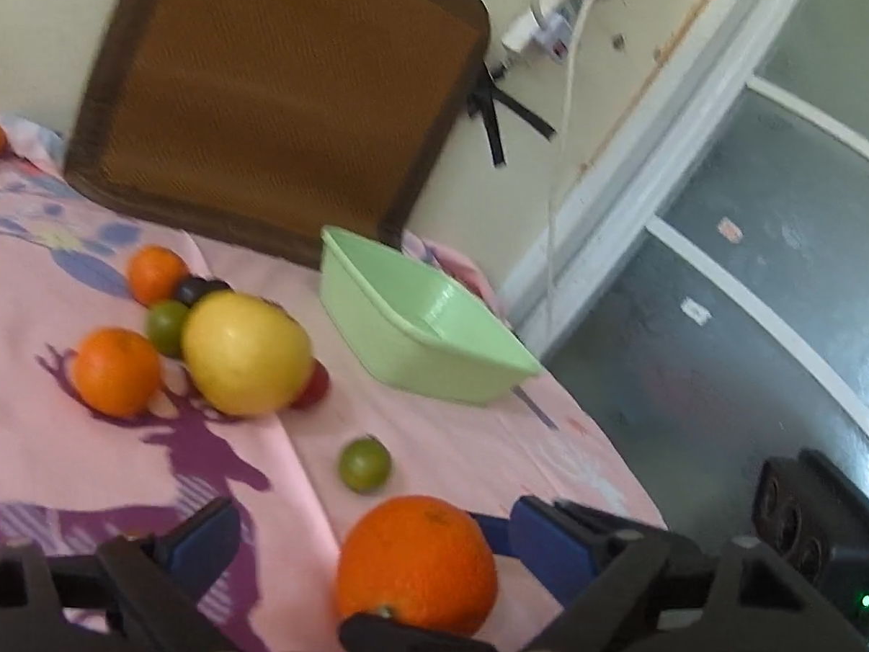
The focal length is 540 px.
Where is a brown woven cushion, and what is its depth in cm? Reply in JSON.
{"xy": [284, 76], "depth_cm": 44.3}
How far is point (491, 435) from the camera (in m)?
0.412
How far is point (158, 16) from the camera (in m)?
0.356
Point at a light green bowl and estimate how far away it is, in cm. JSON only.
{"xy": [424, 306], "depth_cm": 53.0}
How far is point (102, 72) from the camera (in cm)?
36.8
